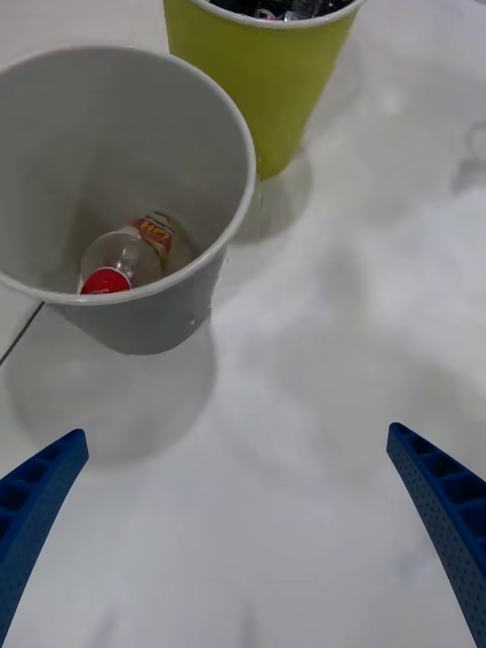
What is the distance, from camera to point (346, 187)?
0.55m

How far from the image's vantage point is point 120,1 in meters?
0.61

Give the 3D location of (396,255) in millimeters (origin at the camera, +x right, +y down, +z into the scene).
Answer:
(203, -92, 521)

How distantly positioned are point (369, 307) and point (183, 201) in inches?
10.13

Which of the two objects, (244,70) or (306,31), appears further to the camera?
(244,70)

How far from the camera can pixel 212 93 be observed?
0.29 metres

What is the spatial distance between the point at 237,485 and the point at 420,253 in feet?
1.23

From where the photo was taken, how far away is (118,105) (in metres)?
0.33

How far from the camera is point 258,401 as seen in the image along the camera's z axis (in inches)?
17.53

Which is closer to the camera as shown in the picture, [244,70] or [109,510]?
[244,70]

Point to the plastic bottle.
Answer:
[127,258]

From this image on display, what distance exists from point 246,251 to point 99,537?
35.5cm

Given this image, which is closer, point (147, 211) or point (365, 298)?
point (147, 211)

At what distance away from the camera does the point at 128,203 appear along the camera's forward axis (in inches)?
16.43

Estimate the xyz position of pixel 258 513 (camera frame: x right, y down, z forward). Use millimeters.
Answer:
(18, 194, 409)

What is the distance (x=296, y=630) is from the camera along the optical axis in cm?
37.9

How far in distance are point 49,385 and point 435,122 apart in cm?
65.4

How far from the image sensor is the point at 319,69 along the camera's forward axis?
381 millimetres
